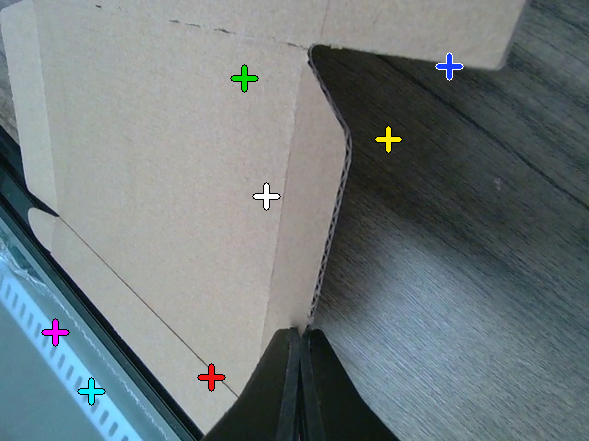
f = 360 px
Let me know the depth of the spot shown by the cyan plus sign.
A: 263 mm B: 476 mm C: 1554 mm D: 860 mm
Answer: A
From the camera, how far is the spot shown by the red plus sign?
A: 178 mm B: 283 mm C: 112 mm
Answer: A
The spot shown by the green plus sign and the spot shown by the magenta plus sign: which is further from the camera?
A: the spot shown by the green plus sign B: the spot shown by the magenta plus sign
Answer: B
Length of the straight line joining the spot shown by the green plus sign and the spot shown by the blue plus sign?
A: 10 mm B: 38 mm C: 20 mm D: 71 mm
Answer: D
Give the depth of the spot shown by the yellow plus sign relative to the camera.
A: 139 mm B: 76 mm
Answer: A
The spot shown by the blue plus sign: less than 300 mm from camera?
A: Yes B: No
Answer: A
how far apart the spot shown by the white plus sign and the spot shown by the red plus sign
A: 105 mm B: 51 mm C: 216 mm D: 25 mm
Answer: A
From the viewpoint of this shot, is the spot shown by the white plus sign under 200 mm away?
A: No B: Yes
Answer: B
